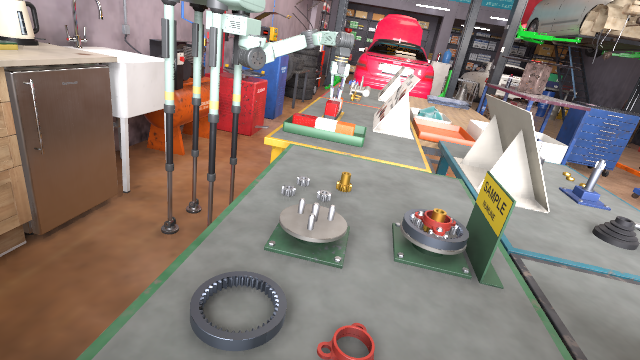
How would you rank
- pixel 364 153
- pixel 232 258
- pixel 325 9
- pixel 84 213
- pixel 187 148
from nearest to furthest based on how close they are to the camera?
pixel 232 258
pixel 364 153
pixel 84 213
pixel 187 148
pixel 325 9

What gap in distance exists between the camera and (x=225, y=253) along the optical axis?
0.562m

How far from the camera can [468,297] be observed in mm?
559

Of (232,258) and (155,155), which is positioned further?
(155,155)

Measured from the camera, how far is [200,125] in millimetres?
3612

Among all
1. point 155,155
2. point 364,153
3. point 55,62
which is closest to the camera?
point 364,153

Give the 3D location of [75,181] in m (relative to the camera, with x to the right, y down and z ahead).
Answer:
(-1.334, 0.008, 1.840)

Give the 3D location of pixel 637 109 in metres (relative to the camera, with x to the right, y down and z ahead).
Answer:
(7.423, -1.648, 7.882)

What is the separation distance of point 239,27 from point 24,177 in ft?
4.040

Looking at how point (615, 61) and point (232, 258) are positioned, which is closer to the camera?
point (232, 258)

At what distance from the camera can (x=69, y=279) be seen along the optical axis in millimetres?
1526

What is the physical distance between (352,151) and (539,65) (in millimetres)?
5201

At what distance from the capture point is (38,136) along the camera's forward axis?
1537mm

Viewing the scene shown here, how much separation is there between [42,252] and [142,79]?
45.25 inches

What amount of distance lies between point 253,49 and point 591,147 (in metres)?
5.289

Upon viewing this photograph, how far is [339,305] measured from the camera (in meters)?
0.494

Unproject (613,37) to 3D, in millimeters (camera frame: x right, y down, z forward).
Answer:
(5522, -2681, 6343)

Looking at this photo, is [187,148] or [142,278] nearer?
[142,278]

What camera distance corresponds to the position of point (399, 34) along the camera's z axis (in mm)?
9874

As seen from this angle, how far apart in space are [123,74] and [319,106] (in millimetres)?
1186

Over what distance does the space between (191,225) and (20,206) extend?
2.637 feet

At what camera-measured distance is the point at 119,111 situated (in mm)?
2099

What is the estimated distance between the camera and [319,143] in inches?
49.14
